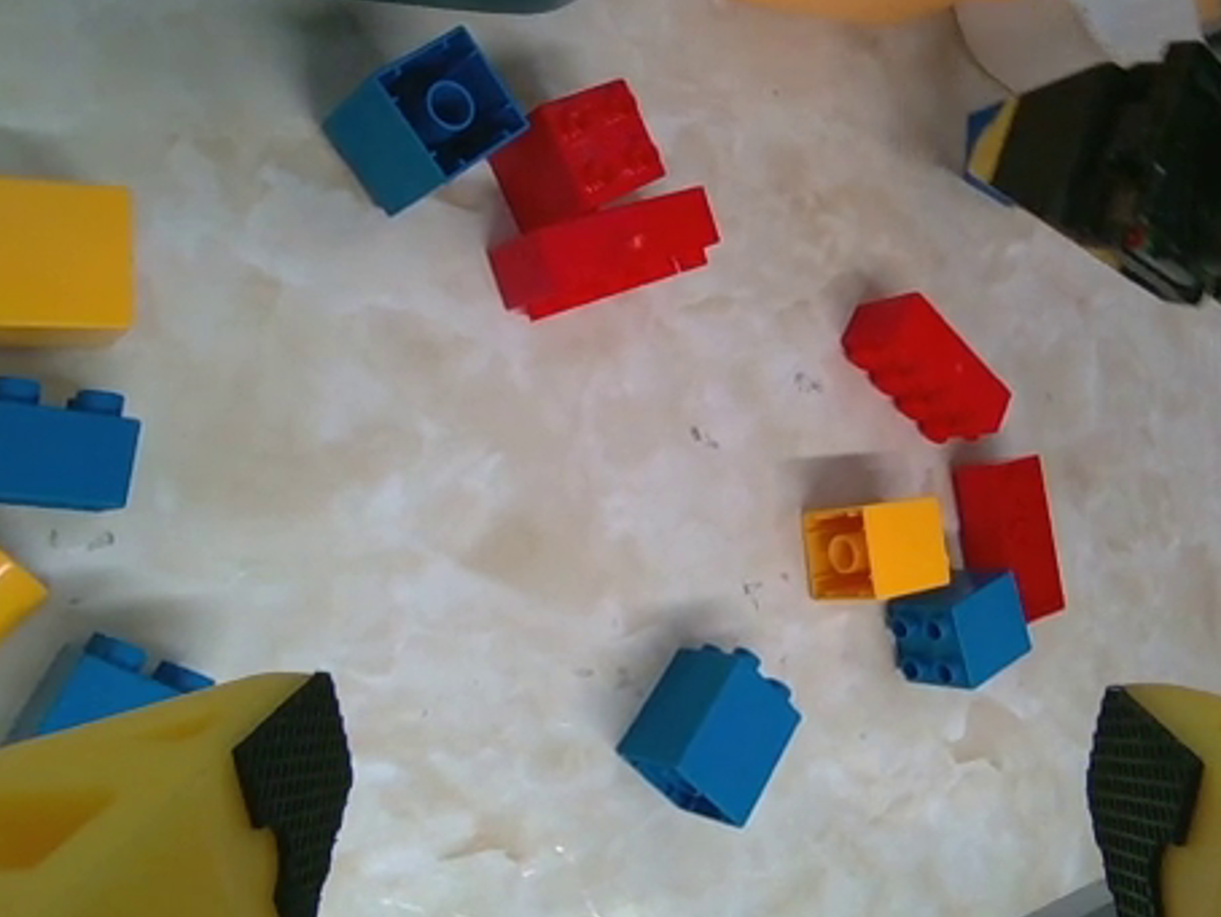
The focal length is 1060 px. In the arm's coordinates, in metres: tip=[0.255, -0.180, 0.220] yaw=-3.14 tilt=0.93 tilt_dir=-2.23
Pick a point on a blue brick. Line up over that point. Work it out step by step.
Blue brick: at (25, 455)
Going straight down, the gripper lands at: (160, 640)
Gap right in the picture ~ -0.036 m
Gap up in the picture ~ 0.037 m
Picture right, in the arm's axes = (cos(yaw), sin(yaw)) = (cos(-3.14), sin(-3.14)) = (-1.000, -0.002)
Picture up, in the arm's axes = (-sin(yaw), cos(yaw)) = (0.002, -1.000)
Move = gap right * picture right + gap up * picture up = -0.036 * (-1.000, -0.002) + 0.037 * (0.002, -1.000) = (0.036, -0.037) m
New position = tip + move = (0.255, -0.180) + (0.036, -0.037) = (0.291, -0.217) m
Length of the move = sqrt(0.036**2 + (-0.037)**2) = 0.052 m
Lined up before moving (within 0.02 m)? 0.052 >= 0.02, so no
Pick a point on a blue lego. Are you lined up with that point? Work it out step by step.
Blue lego: at (714, 727)
Going straight down, the gripper lands at: (160, 640)
Gap right in the picture ~ 0.142 m
Gap up in the picture ~ -0.025 m
Picture right, in the arm's axes = (cos(yaw), sin(yaw)) = (cos(-3.14), sin(-3.14)) = (-1.000, -0.002)
Picture up, in the arm's axes = (-sin(yaw), cos(yaw)) = (0.002, -1.000)
Move = gap right * picture right + gap up * picture up = 0.142 * (-1.000, -0.002) + (-0.025) * (0.002, -1.000) = (-0.142, 0.025) m
New position = tip + move = (0.255, -0.180) + (-0.142, 0.025) = (0.113, -0.155) m
Length of the move = sqrt((-0.142)**2 + 0.025**2) = 0.144 m
Lined up (within 0.02 m)? 0.144 >= 0.02, so no
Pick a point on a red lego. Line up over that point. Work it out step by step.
Red lego: at (899, 337)
Going straight down, the gripper lands at: (160, 640)
Gap right in the picture ~ 0.226 m
Gap up in the picture ~ 0.104 m
Picture right, in the arm's axes = (cos(yaw), sin(yaw)) = (cos(-3.14), sin(-3.14)) = (-1.000, -0.002)
Picture up, in the arm's axes = (-sin(yaw), cos(yaw)) = (0.002, -1.000)
Move = gap right * picture right + gap up * picture up = 0.226 * (-1.000, -0.002) + 0.104 * (0.002, -1.000) = (-0.226, -0.104) m
New position = tip + move = (0.255, -0.180) + (-0.226, -0.104) = (0.029, -0.284) m
Length of the move = sqrt((-0.226)**2 + (-0.104)**2) = 0.249 m
Lined up before moving (within 0.02 m)? 0.249 >= 0.02, so no
